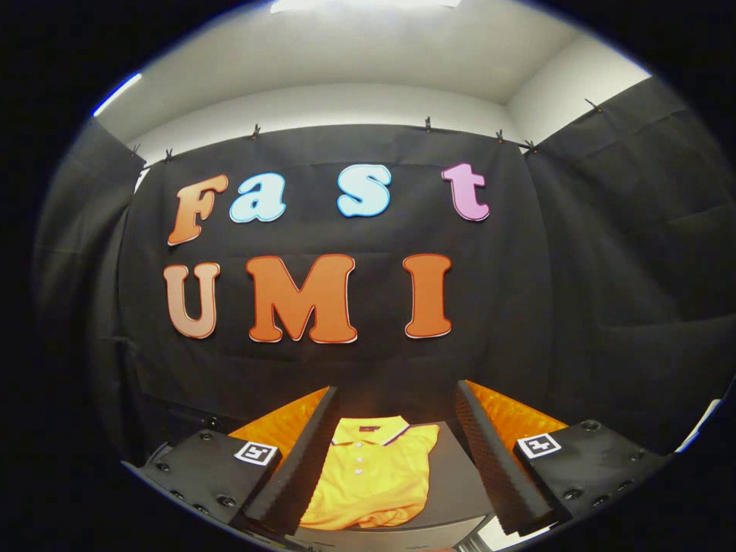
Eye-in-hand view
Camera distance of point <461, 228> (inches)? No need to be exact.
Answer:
38 inches
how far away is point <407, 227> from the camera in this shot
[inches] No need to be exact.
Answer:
36 inches
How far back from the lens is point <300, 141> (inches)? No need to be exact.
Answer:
39 inches
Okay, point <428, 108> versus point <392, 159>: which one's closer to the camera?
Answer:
point <392, 159>
